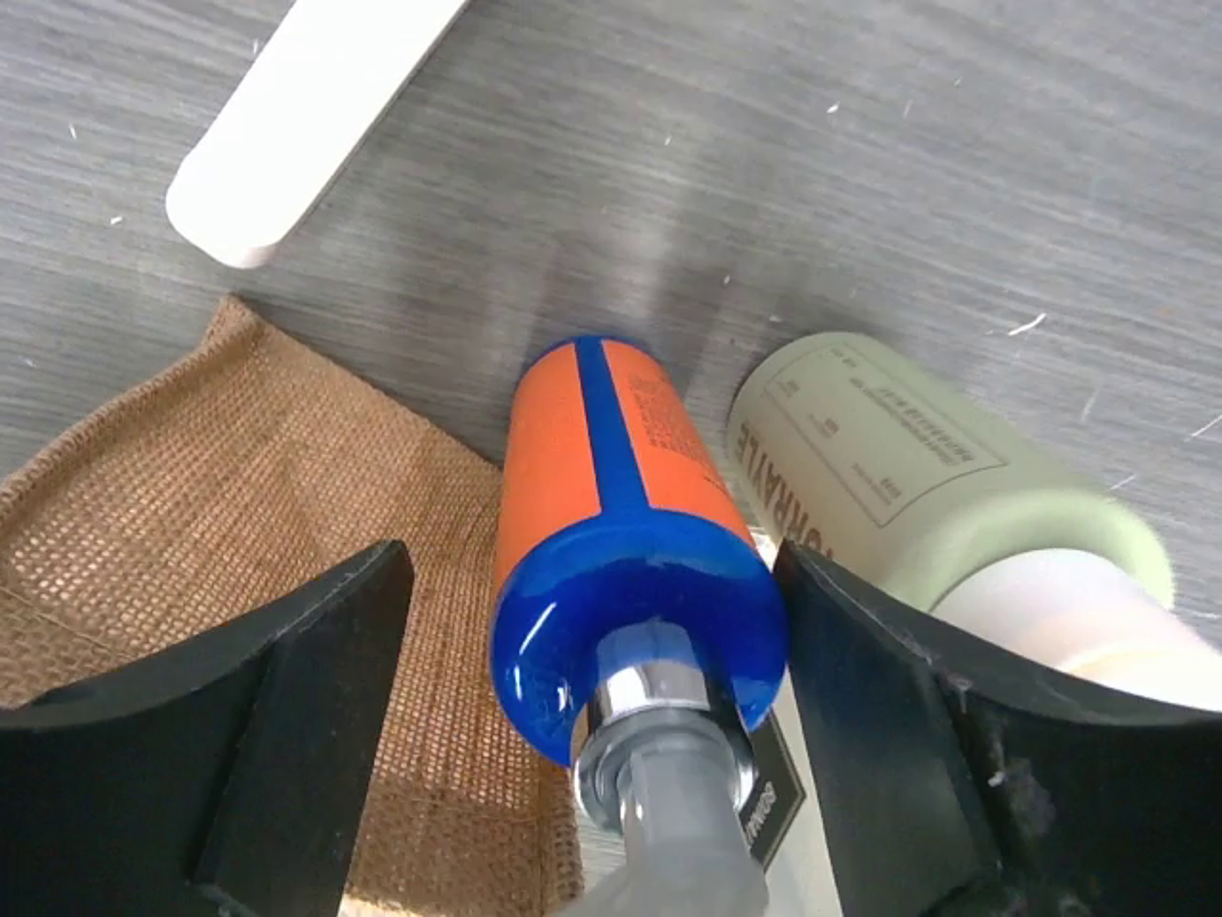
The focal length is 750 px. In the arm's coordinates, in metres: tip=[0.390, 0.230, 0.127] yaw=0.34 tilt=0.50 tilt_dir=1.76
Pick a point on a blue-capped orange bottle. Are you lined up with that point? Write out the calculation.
Blue-capped orange bottle: at (631, 575)
Where the gripper would land: (589, 556)
Offset right in the picture ~ 0.006 m
Offset up in the picture ~ 0.010 m (as if seen from straight overhead; perspective puts the point's pixel below the landing spot)
Picture right, in the arm's axes = (cos(yaw), sin(yaw)) = (cos(0.34), sin(0.34)) = (0.943, 0.333)
Picture up, in the arm's axes = (-sin(yaw), cos(yaw)) = (-0.333, 0.943)
Move = offset right * picture right + offset up * picture up = 0.006 * (0.943, 0.333) + 0.010 * (-0.333, 0.943) = (0.002, 0.011) m
Target = tip + move = (0.390, 0.230) + (0.002, 0.011) = (0.392, 0.241) m
Distance to move = sqrt(0.002**2 + 0.011**2) = 0.011 m
Lined up (within 0.02 m)? 0.011 < 0.02, so yes
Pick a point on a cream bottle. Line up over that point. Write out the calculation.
Cream bottle: at (898, 461)
Where the gripper would land: (589, 556)
Offset right in the picture ~ 0.071 m
Offset up in the picture ~ 0.011 m
Picture right, in the arm's axes = (cos(yaw), sin(yaw)) = (cos(0.34), sin(0.34)) = (0.943, 0.333)
Picture up, in the arm's axes = (-sin(yaw), cos(yaw)) = (-0.333, 0.943)
Move = offset right * picture right + offset up * picture up = 0.071 * (0.943, 0.333) + 0.011 * (-0.333, 0.943) = (0.063, 0.034) m
Target = tip + move = (0.390, 0.230) + (0.063, 0.034) = (0.453, 0.264) m
Distance to move = sqrt(0.063**2 + 0.034**2) = 0.072 m
Already lined up (within 0.02 m)? 0.072 >= 0.02, so no
